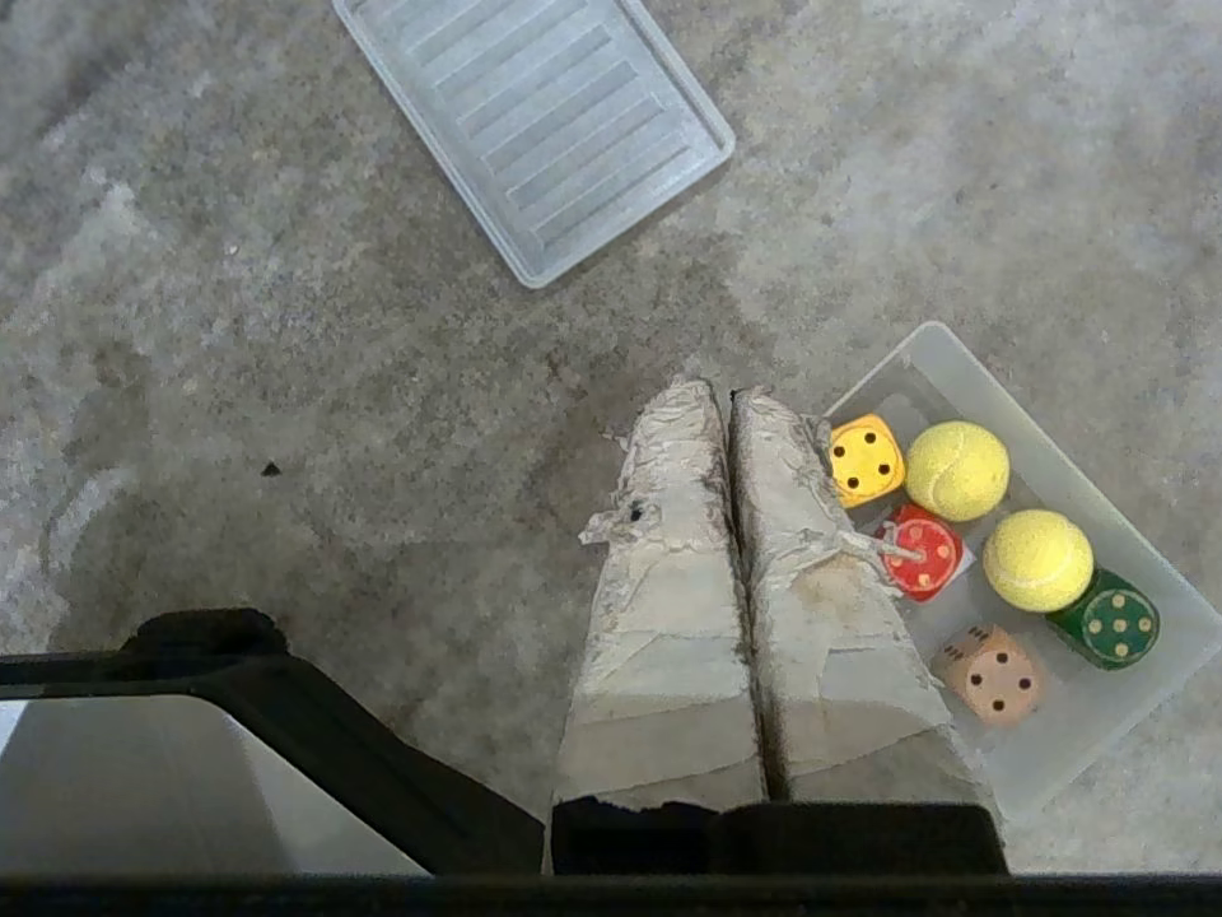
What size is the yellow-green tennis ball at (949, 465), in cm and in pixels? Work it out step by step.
Real size ≈ 6.3 cm
Edges: (911, 447), (1004, 493)
Apparent size = √((1004 − 911)² + (493 − 447)²) = 104 px
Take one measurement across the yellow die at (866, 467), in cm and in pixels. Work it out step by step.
Real size ≈ 5.0 cm
Edges: (849, 423), (879, 497)
Apparent size = √((879 − 849)² + (497 − 423)²) = 80 px
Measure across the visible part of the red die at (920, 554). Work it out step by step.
Real size ≈ 5.2 cm
Edges: (889, 523), (949, 582)
Apparent size = √((949 − 889)² + (582 − 523)²) = 84 px
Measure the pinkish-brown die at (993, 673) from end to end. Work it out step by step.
Real size ≈ 4.9 cm
Edges: (965, 701), (1021, 647)
Apparent size = √((1021 − 965)² + (701 − 647)²) = 78 px
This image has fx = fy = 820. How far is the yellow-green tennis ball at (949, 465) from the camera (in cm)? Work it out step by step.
Distance = focal length × real size / apparent size = 820 × 6.3 / 104 = 49.7 cm
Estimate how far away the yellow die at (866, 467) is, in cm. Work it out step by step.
Distance = focal length × real size / apparent size = 820 × 5.0 / 80 = 51.2 cm
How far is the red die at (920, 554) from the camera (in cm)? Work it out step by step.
Distance = focal length × real size / apparent size = 820 × 5.2 / 84 = 50.8 cm
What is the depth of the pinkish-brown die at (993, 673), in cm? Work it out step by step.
Distance = focal length × real size / apparent size = 820 × 4.9 / 78 = 51.5 cm
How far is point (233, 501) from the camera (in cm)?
59.9
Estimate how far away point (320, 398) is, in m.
0.60
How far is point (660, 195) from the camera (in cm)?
57.8
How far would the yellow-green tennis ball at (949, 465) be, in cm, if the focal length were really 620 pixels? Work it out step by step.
Distance = focal length × real size / apparent size = 620 × 6.3 / 104 = 37.6 cm
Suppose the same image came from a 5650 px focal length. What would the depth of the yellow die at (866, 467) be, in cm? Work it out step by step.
Distance = focal length × real size / apparent size = 5650 × 5.0 / 80 = 353.1 cm
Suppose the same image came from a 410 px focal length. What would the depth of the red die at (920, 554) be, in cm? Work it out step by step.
Distance = focal length × real size / apparent size = 410 × 5.2 / 84 = 25.4 cm
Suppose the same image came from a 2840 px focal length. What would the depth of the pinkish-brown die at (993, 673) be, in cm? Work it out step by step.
Distance = focal length × real size / apparent size = 2840 × 4.9 / 78 = 178.4 cm
